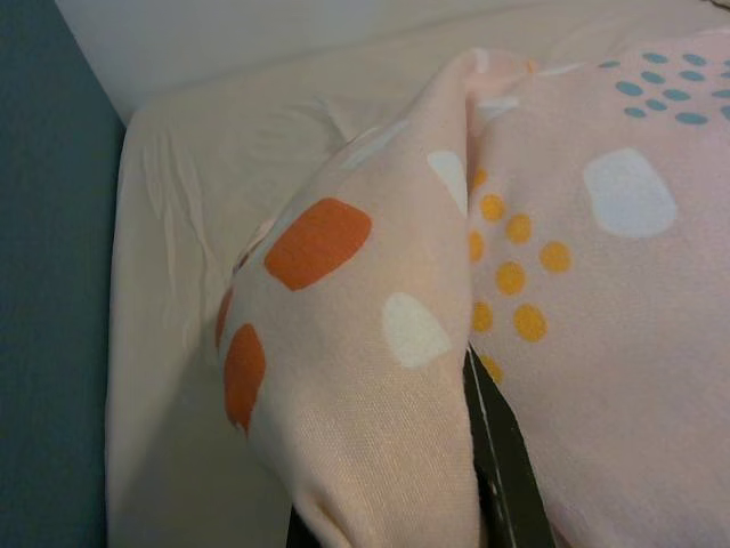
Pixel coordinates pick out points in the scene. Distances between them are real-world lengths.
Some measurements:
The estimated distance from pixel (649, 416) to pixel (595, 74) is ten centimetres.
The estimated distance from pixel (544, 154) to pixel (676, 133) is three centimetres.
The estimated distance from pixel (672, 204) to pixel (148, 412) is fifty-one centimetres.
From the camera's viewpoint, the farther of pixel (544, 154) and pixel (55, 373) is pixel (55, 373).
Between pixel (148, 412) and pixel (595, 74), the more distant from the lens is pixel (148, 412).
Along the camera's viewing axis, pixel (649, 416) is eight centimetres out.
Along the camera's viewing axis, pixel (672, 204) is nine centimetres out.
